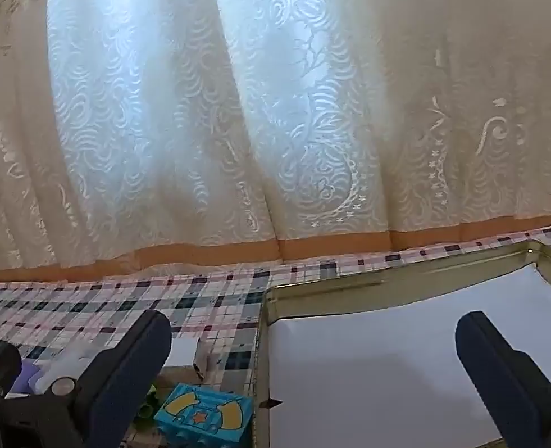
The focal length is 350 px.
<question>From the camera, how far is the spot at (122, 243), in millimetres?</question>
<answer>Its depth is about 481 millimetres.</answer>
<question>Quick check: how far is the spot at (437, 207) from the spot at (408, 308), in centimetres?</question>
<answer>18.3 centimetres or so.</answer>
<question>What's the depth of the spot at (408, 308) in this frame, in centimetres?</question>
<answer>Roughly 30.1 centimetres.</answer>
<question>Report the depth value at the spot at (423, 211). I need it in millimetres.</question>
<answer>Depth: 427 millimetres.</answer>
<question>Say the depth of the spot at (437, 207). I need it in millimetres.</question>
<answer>Looks like 422 millimetres.</answer>
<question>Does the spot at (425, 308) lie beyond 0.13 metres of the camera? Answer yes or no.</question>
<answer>yes</answer>
